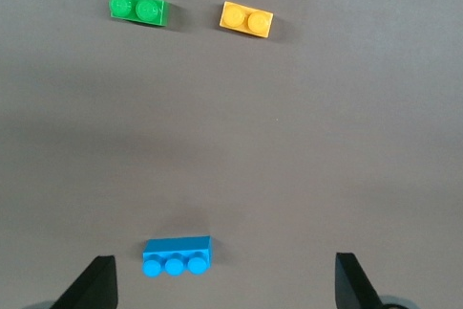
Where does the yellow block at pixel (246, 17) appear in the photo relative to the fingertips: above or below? In the photo, the yellow block at pixel (246, 17) is above the fingertips.
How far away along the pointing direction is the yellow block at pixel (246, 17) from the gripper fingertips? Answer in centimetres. Still 30.8 centimetres.
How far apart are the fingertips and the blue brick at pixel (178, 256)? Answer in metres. 0.393 metres.
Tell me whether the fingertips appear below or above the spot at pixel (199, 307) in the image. In the image, the fingertips are above the spot at pixel (199, 307).
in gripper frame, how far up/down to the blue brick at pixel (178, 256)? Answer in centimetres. Shift 16.1 centimetres down.
